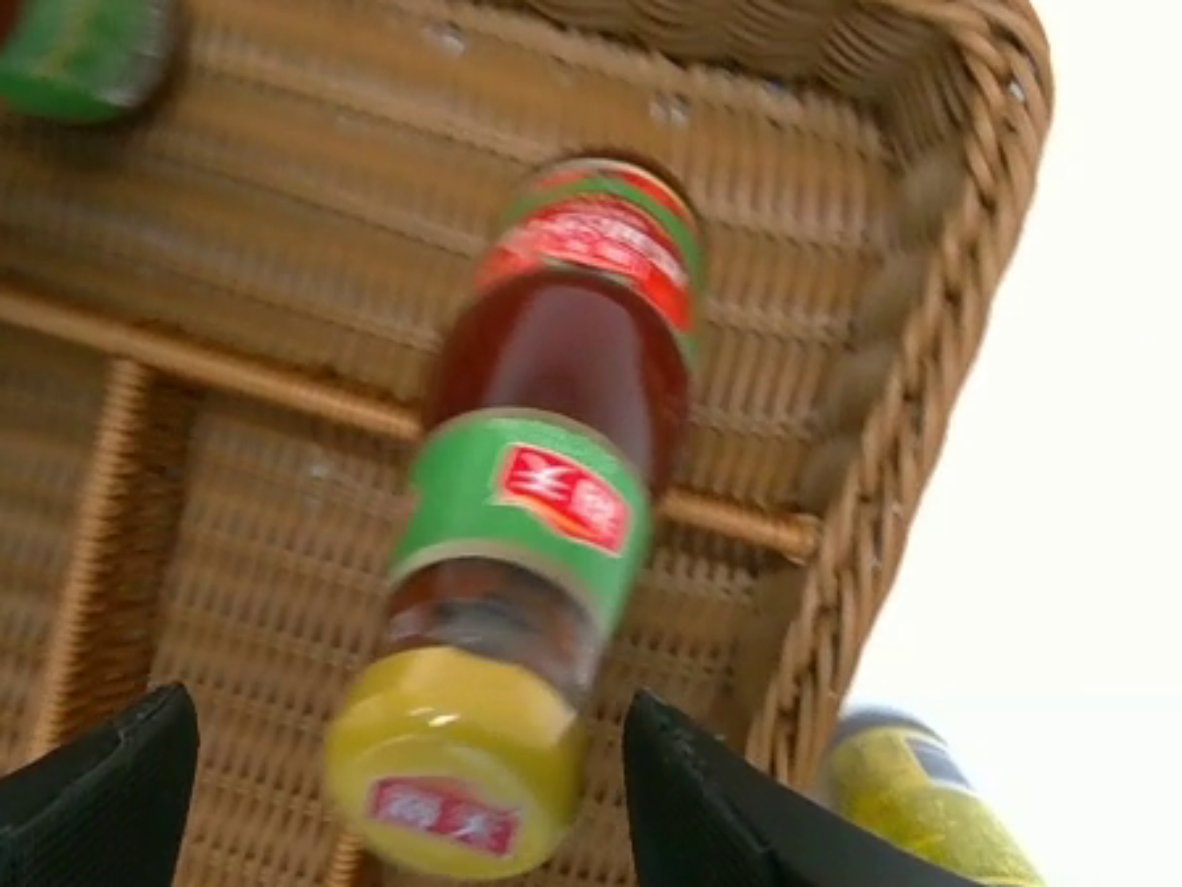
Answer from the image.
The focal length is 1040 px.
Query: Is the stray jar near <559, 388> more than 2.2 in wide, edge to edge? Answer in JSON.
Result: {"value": false}
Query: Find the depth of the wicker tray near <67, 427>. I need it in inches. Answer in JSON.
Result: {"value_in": 12.2}
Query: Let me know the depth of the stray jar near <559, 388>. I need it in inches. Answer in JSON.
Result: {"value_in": 6.7}
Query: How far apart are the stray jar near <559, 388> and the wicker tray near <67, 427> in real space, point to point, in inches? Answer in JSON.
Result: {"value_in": 7.7}
